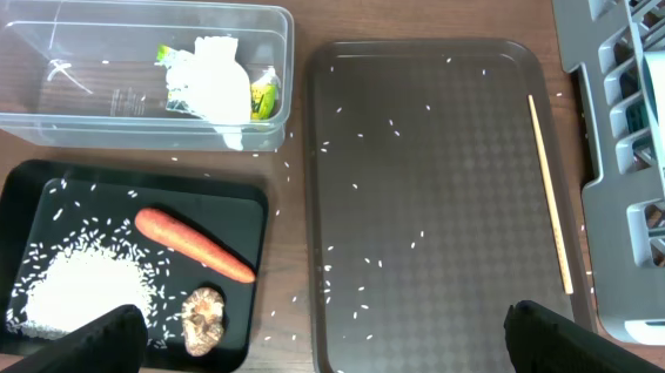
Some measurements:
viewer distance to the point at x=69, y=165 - 41cm
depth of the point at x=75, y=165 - 41cm
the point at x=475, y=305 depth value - 41cm
